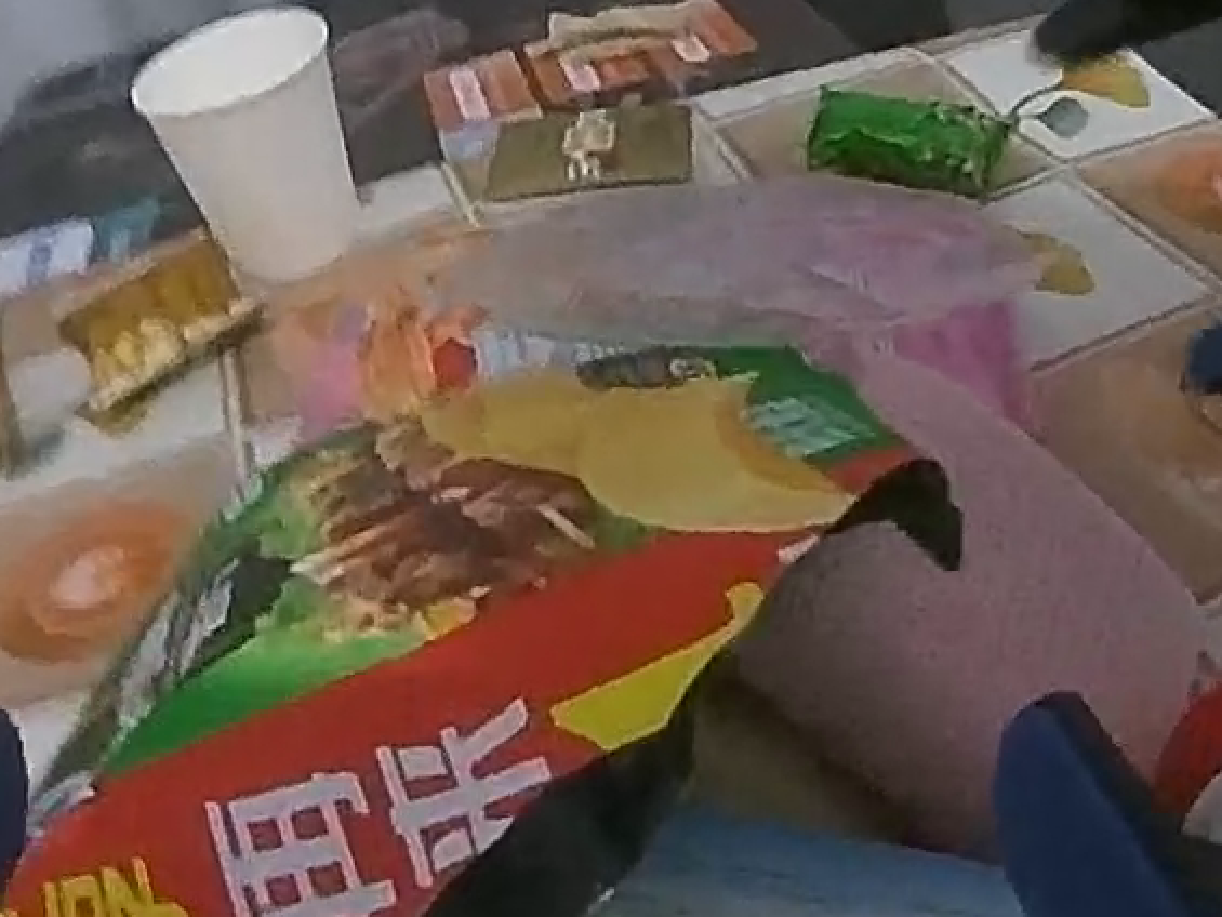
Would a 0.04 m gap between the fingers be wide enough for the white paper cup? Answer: no
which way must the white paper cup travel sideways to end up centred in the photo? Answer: right
